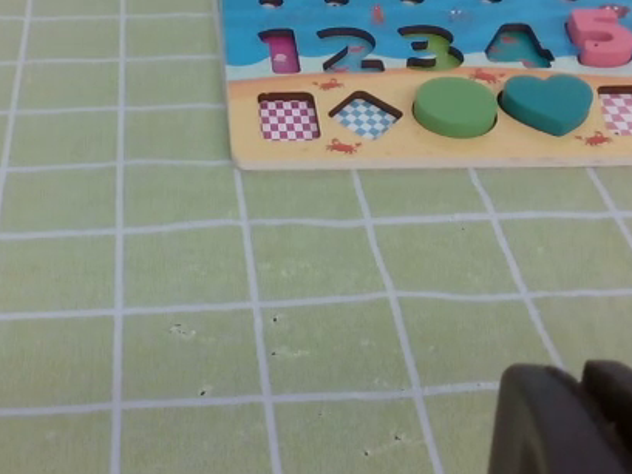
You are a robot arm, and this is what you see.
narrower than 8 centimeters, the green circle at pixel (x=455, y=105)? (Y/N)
Y
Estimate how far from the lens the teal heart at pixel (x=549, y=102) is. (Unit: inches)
15 inches
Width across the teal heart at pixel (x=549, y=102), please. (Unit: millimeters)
35 millimeters
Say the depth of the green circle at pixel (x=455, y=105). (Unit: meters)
0.39 meters
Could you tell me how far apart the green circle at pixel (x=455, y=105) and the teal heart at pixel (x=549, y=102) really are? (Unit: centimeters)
4 centimeters
